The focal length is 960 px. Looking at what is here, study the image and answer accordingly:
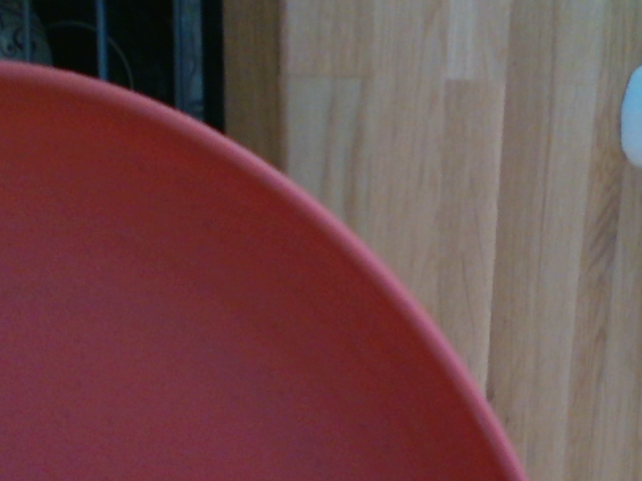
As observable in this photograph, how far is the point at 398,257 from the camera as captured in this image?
0.36m

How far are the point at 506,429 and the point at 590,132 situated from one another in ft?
0.51

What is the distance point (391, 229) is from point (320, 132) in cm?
5.9

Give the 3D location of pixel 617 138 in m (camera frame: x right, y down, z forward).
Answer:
(0.157, -0.054, 0.515)

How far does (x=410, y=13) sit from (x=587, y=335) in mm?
256

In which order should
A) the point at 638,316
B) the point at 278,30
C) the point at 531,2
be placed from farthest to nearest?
1. the point at 638,316
2. the point at 531,2
3. the point at 278,30

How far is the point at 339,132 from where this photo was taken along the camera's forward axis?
0.32 metres

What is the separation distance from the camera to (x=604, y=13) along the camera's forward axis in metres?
0.47

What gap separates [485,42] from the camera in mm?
387

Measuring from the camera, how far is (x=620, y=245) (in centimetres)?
54.5

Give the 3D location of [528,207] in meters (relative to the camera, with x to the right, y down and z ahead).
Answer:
(0.095, -0.015, 0.443)

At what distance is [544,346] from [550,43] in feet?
0.49

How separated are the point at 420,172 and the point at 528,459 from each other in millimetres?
199

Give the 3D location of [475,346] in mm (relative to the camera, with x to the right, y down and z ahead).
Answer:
(68, 47, 423)

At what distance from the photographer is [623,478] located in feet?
2.05

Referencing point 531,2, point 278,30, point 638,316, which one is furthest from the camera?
point 638,316

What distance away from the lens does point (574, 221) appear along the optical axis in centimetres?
48.7

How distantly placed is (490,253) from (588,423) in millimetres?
186

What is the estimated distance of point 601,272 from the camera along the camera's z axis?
20.84 inches

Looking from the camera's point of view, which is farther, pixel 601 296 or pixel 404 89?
pixel 601 296

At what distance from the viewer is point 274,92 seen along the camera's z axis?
294mm

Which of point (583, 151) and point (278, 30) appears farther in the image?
point (583, 151)
